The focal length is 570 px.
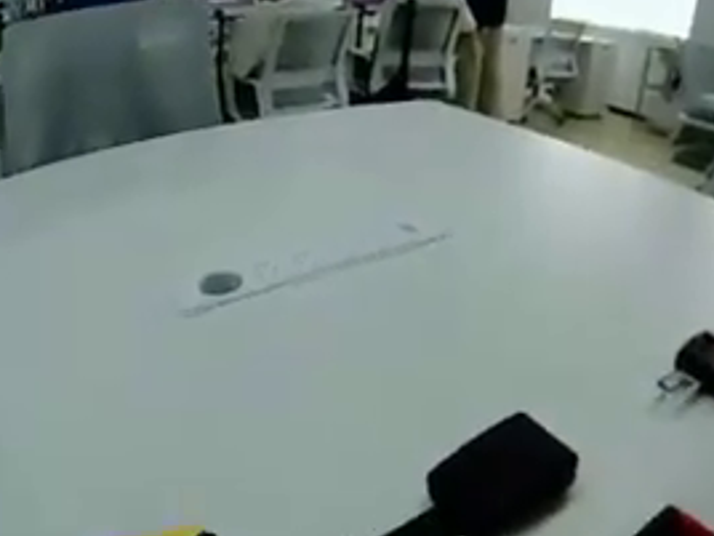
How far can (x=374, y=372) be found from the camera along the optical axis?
15.19 inches

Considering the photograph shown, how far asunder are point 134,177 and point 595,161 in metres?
0.707

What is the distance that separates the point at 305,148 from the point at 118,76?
0.433 meters

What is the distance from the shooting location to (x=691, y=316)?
42.9 centimetres

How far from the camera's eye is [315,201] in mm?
661

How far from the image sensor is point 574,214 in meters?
0.632

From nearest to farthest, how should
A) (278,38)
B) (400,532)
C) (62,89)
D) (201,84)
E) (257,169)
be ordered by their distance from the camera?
1. (400,532)
2. (257,169)
3. (62,89)
4. (201,84)
5. (278,38)

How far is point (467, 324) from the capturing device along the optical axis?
433 mm

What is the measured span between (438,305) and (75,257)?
380 millimetres

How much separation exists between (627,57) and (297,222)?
4.774 metres

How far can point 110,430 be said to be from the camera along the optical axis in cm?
33.5

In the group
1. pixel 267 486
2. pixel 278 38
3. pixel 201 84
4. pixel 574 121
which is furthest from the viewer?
pixel 574 121

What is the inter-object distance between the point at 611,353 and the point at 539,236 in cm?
21.3

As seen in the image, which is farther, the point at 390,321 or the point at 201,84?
the point at 201,84

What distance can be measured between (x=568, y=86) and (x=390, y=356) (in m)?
4.872

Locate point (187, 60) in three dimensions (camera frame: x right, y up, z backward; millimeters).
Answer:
(-353, 393, -1025)

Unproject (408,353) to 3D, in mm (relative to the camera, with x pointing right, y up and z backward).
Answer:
(37, -61, -402)

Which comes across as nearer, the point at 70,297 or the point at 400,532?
the point at 400,532

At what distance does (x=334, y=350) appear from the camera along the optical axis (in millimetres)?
407

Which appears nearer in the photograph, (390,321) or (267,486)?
(267,486)

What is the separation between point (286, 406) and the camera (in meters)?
0.357

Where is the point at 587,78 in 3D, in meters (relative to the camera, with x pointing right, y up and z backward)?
(1.961, 1.708, -4.491)

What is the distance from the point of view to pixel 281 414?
1.149 feet
